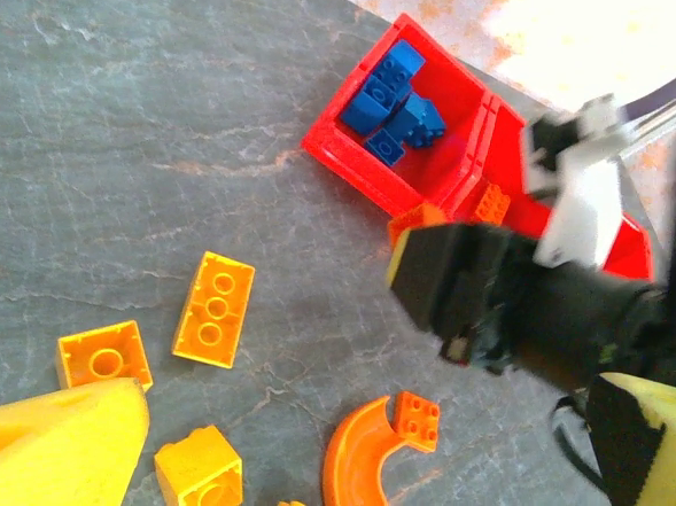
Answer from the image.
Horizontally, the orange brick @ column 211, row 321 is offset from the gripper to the left.
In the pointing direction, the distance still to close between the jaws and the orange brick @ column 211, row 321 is 13.8 centimetres.
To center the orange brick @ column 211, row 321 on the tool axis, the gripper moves 8.7 centimetres to the left and 8.6 centimetres down.
